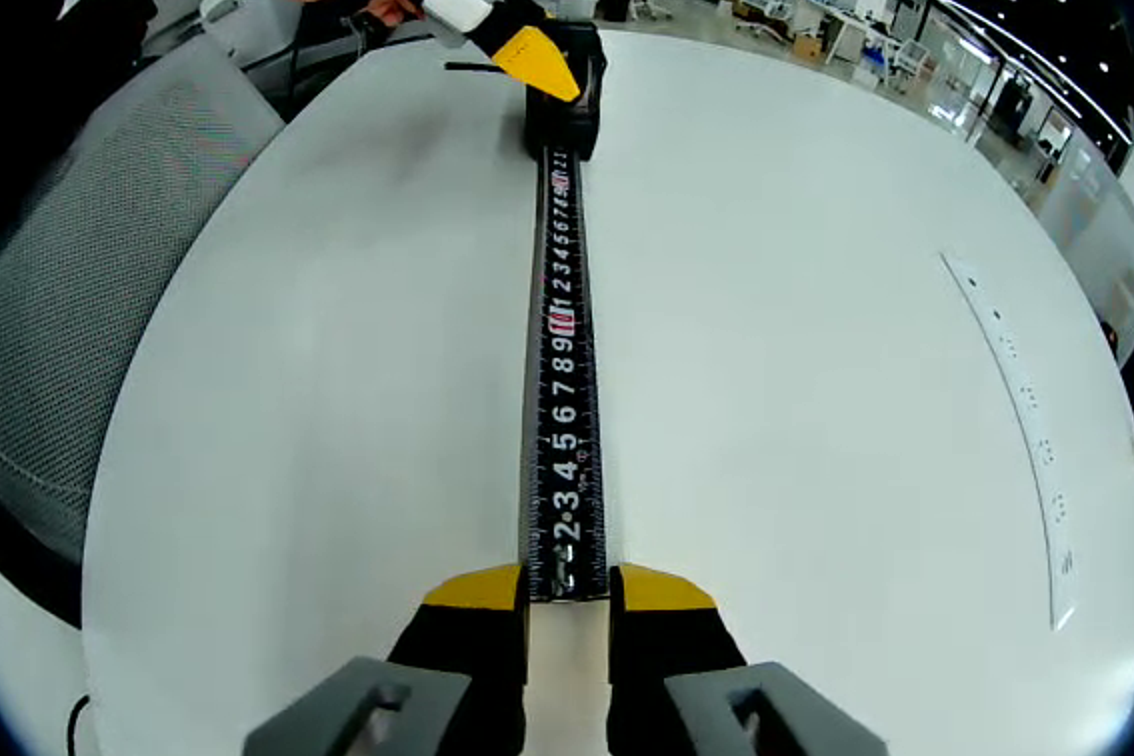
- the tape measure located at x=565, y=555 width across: 2.3 cm.
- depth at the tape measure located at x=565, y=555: 11.3 cm.
